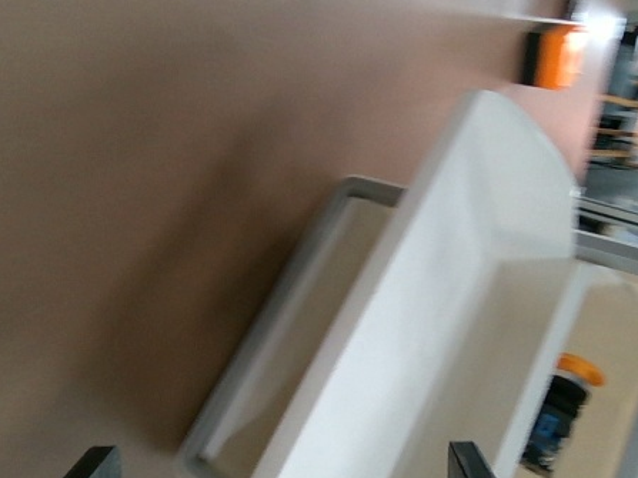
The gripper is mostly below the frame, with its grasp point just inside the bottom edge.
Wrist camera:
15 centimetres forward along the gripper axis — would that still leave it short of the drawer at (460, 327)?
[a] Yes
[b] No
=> a
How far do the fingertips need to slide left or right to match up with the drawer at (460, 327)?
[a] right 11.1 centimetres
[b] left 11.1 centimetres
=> a
